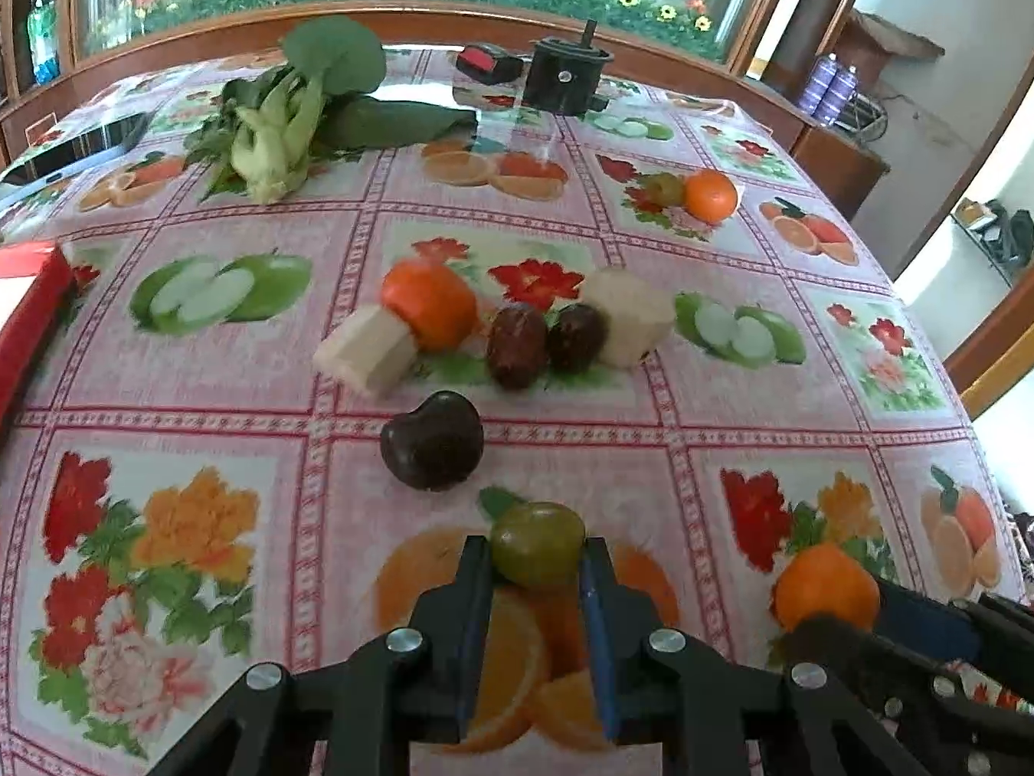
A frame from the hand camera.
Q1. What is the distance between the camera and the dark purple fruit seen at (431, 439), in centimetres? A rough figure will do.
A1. 12

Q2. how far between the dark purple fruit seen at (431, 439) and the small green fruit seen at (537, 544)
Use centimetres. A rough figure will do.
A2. 4

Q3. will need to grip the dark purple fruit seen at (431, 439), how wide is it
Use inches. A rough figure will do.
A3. 1

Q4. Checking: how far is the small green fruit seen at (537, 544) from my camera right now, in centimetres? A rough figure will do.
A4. 11

